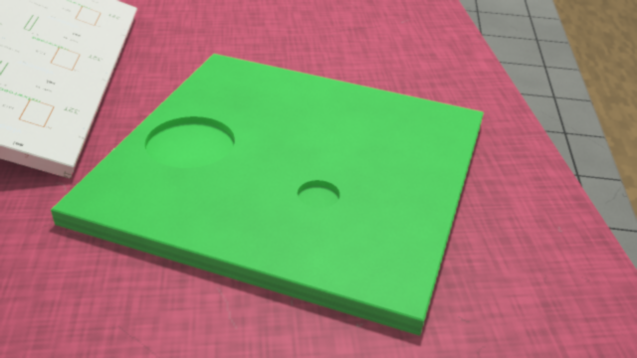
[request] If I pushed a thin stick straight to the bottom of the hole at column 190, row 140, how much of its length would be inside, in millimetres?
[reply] 4
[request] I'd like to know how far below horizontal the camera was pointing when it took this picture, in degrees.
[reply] 39
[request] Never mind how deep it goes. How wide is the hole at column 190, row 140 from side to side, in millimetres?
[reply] 40
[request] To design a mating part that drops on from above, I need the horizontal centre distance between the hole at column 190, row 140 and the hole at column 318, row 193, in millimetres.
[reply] 67
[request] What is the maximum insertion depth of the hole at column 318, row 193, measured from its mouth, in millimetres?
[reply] 3
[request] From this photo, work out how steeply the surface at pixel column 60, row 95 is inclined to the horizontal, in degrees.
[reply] 22
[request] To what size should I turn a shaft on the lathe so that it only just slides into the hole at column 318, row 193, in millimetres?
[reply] 18
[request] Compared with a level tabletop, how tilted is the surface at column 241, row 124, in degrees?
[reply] 0
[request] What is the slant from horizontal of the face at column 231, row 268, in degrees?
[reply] 89
